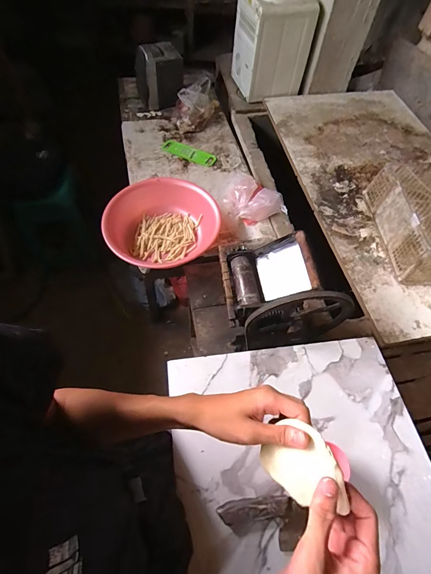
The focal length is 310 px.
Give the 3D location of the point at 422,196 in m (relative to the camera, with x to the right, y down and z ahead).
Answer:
(0.738, -0.327, 1.127)

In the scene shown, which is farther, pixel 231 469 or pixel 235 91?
pixel 235 91

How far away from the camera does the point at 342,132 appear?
5.128ft

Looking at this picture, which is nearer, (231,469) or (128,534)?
(128,534)

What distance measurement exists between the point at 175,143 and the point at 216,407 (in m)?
1.460

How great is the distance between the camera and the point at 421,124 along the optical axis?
1593 millimetres

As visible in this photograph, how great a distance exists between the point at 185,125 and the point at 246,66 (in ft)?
1.582

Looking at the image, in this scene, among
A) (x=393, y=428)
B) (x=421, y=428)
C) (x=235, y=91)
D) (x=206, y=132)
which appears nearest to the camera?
(x=393, y=428)

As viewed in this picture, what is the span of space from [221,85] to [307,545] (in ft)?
7.990

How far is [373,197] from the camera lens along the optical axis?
1281 millimetres

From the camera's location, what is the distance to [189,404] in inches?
14.98

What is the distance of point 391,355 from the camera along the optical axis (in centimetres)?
119.3

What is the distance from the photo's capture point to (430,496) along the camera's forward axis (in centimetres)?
60.0

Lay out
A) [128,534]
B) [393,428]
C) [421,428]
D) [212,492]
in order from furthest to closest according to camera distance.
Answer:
[421,428], [393,428], [212,492], [128,534]

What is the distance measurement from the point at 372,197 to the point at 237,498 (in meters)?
1.192

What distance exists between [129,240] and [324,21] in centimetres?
138.9

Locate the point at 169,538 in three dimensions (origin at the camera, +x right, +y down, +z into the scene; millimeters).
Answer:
(-66, 363, 466)

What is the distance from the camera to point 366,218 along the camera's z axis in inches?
50.11

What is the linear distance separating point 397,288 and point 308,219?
0.410 meters

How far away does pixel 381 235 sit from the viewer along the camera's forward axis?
121.1 centimetres

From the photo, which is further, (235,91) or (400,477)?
(235,91)

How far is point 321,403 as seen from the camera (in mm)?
682

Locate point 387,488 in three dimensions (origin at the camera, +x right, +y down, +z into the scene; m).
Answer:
(0.320, 0.375, 0.606)
